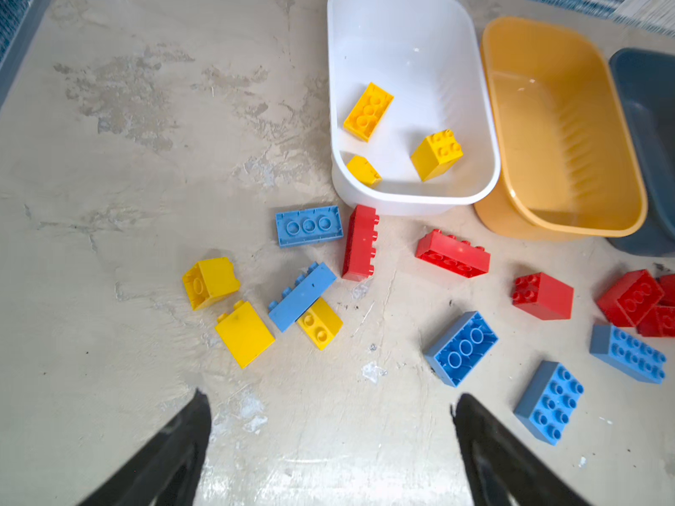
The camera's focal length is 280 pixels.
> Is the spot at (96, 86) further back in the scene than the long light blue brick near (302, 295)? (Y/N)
Y
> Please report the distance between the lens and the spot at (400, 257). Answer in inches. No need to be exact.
12 in
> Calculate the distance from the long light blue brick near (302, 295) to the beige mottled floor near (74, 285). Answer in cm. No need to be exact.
20 cm
